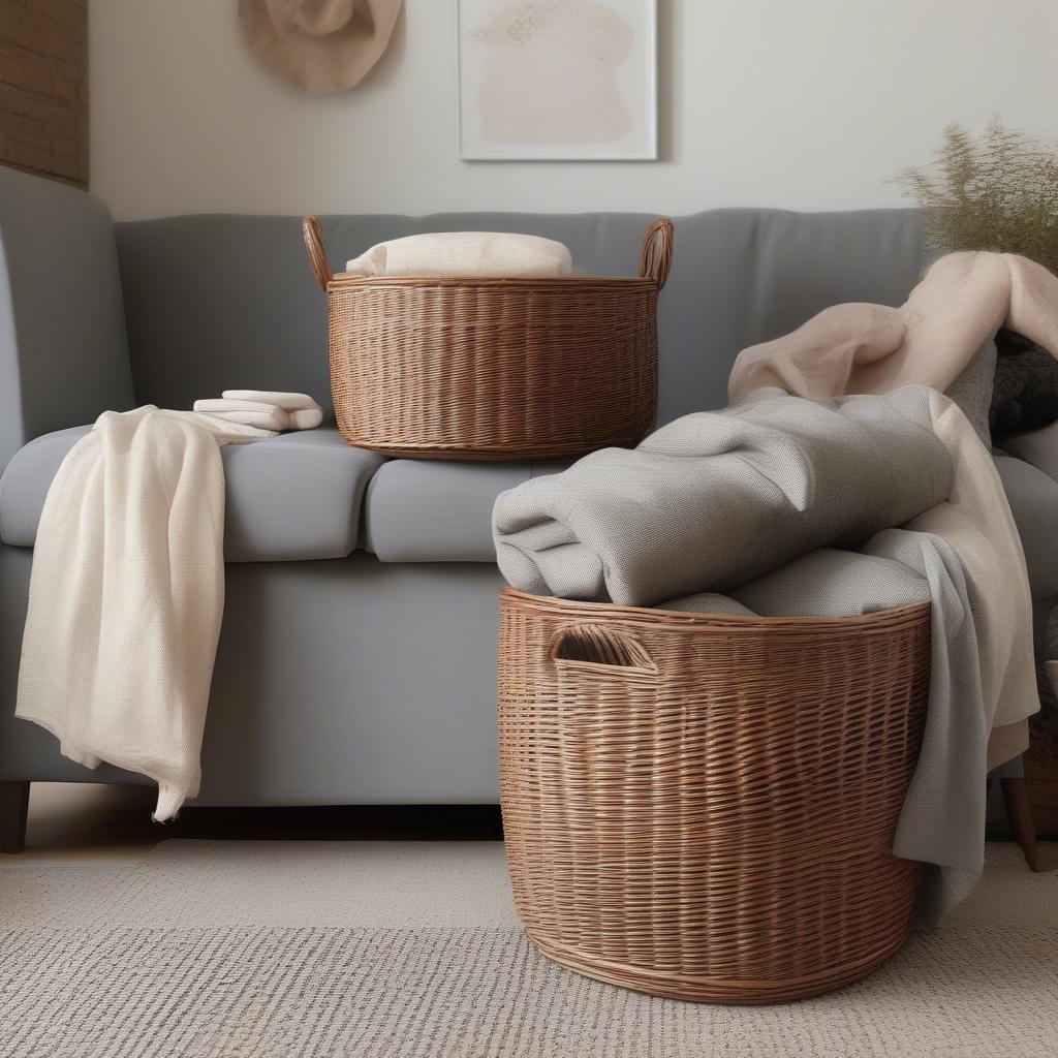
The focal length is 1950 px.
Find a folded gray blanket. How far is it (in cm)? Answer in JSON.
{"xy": [785, 560], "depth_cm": 216.8}
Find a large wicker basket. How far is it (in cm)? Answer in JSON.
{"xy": [709, 792], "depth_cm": 201.7}
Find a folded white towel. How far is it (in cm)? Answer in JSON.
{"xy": [464, 255], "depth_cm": 248.4}
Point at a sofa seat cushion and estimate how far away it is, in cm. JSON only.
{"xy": [438, 508], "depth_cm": 241.5}
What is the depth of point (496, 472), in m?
2.461
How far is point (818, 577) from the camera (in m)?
2.131
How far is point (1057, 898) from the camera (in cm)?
232.9
